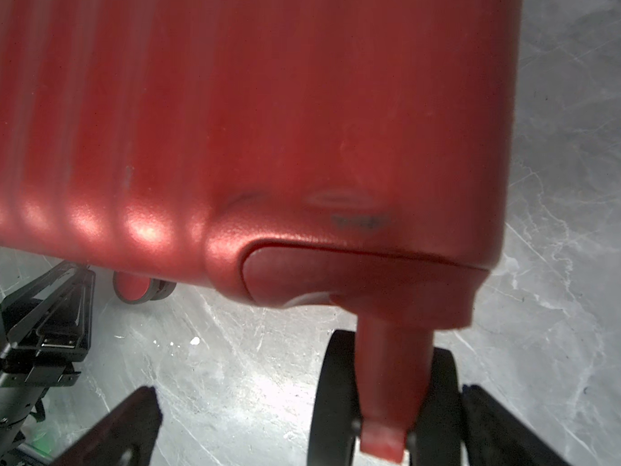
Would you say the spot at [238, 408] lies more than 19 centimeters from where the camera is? yes
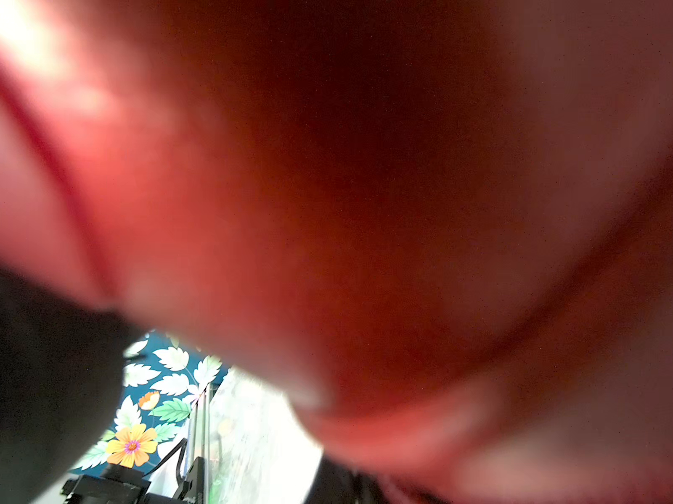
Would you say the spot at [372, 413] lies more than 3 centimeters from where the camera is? yes
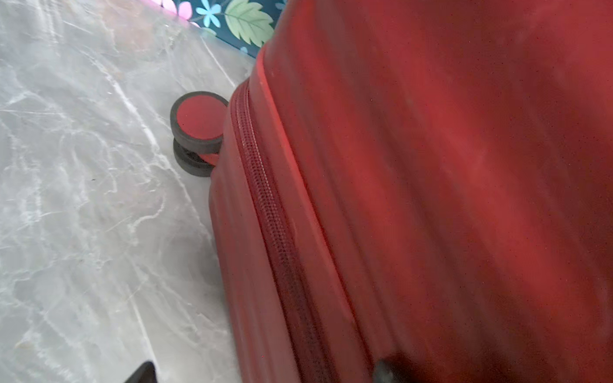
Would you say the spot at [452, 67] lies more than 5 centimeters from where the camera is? yes
